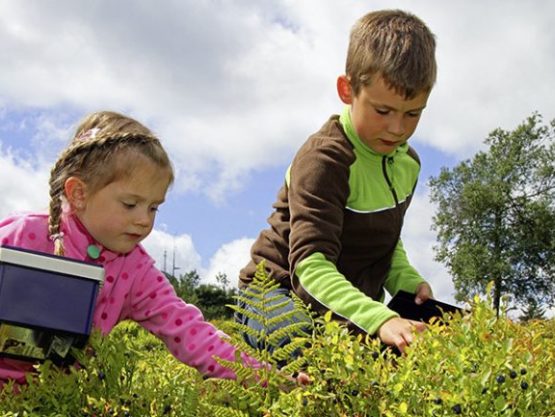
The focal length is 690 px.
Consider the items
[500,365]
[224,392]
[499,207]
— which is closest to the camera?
[500,365]

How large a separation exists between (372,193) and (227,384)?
216cm

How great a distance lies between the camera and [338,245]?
139 inches

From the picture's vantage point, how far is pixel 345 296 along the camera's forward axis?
3.11 m

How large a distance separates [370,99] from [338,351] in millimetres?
2059

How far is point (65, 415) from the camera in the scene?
7.09 feet

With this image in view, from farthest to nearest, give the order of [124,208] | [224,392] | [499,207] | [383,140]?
[499,207], [383,140], [124,208], [224,392]

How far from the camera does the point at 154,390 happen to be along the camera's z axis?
2.28 m

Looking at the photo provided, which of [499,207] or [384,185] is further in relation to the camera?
[499,207]

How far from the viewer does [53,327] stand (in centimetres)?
237

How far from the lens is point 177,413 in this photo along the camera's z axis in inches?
84.7

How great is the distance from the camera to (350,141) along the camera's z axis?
3.91m

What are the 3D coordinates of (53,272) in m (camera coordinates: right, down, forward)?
(-0.77, 0.22, 2.36)

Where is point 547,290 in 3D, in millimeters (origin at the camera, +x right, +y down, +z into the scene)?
(15848, 4775, 40904)

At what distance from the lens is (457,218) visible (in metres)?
41.1

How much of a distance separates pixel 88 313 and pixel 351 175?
1.86 meters

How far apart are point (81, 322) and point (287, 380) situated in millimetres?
803

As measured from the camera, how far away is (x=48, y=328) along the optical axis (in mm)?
2367

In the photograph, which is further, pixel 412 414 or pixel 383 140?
pixel 383 140

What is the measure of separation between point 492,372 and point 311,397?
1.53 ft

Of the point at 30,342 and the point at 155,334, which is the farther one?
the point at 155,334

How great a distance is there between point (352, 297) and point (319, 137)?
3.83 feet

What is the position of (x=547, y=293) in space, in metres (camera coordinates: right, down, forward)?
(15.91, 5.02, 41.06)
